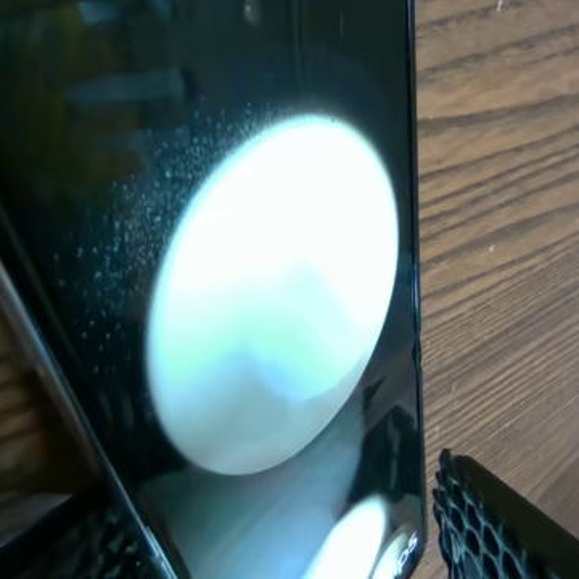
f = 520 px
<question>where's the dark phone from the tool tip, lateral vertical and depth</question>
<answer>left 2.4 centimetres / up 6.5 centimetres / back 0.5 centimetres</answer>
